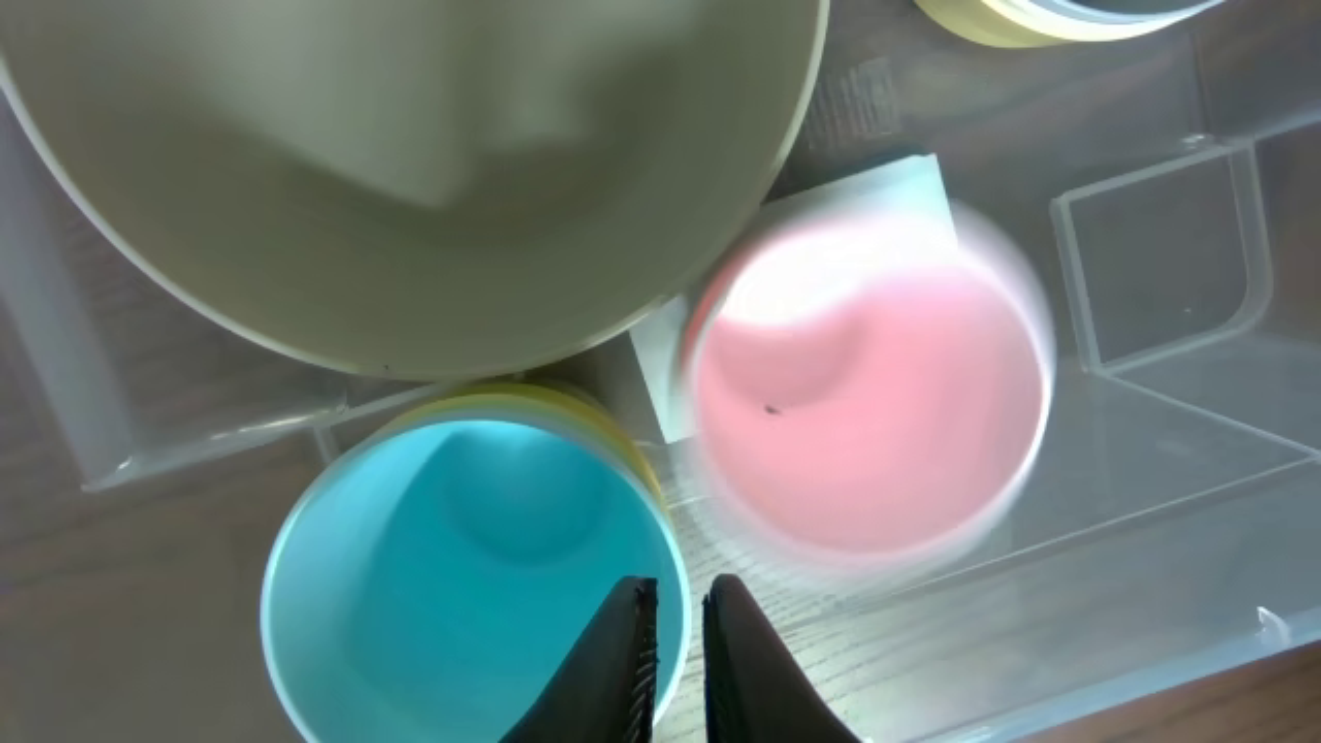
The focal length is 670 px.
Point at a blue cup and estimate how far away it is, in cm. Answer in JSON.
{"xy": [465, 535], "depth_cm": 20.2}
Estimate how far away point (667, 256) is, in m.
0.162
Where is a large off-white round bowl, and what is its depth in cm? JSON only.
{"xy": [424, 184], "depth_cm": 21.0}
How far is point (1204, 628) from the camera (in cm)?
28.0
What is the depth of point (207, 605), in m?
0.248
